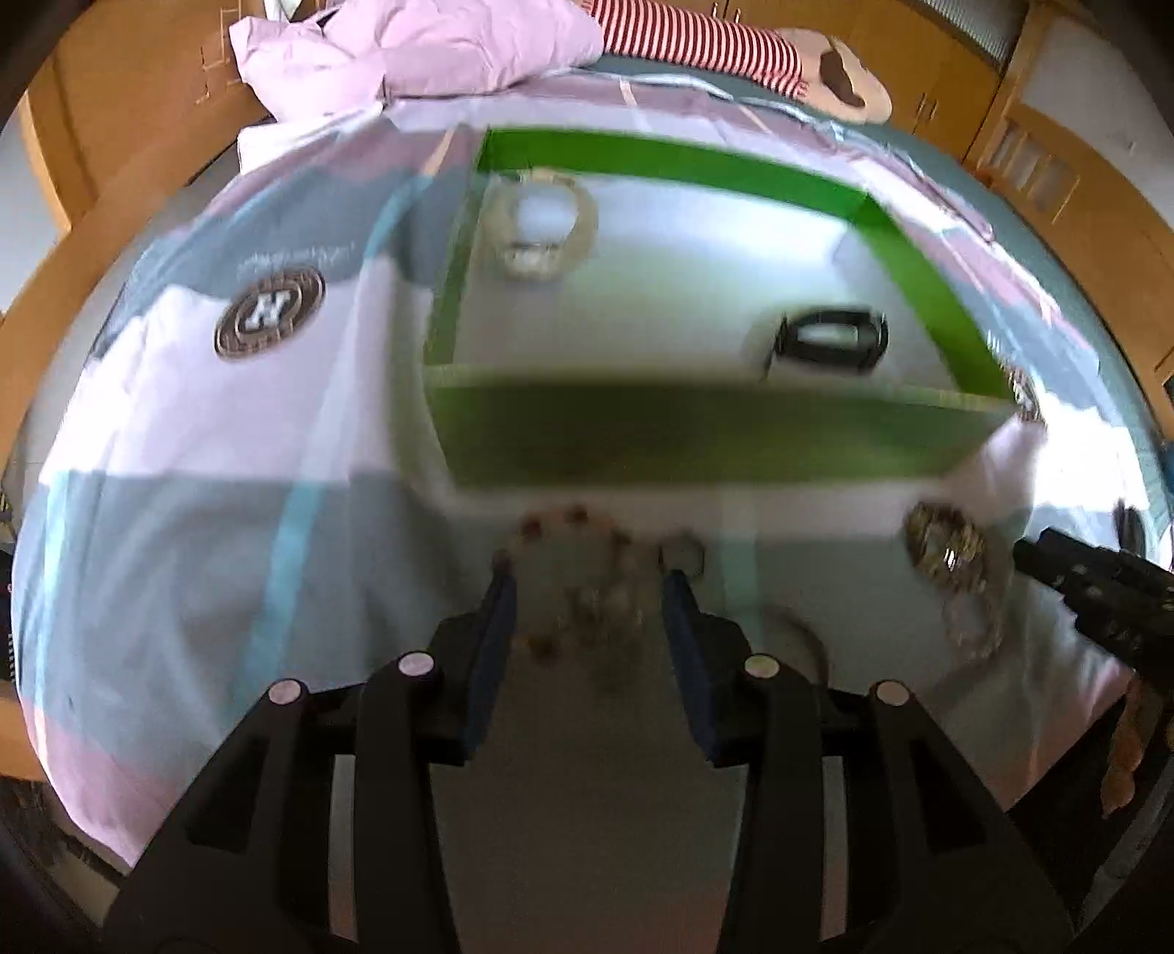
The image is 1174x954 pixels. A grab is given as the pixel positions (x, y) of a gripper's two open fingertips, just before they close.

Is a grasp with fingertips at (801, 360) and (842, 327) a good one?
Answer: No

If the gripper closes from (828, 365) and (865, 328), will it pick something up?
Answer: No

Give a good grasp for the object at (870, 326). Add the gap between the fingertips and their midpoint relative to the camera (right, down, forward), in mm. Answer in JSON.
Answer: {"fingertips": [[792, 307], [827, 386]], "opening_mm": 62, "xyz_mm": [129, -72, 233]}

